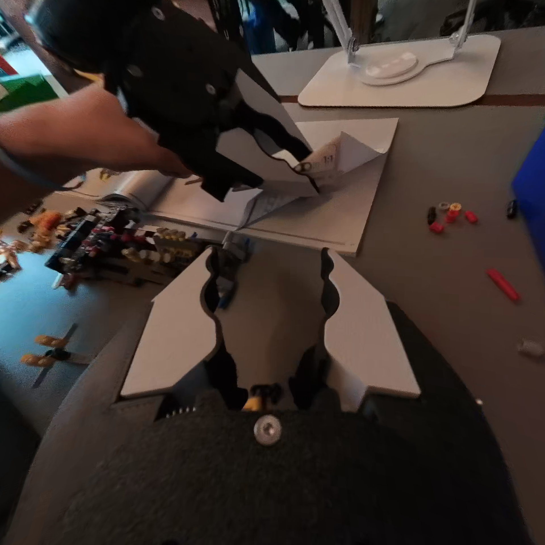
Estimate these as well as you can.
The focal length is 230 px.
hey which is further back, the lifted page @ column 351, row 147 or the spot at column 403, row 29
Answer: the spot at column 403, row 29
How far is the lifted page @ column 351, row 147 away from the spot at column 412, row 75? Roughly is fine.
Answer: 205 mm
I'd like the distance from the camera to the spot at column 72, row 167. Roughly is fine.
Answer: 187 mm
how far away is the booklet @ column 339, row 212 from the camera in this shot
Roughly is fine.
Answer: 217 mm
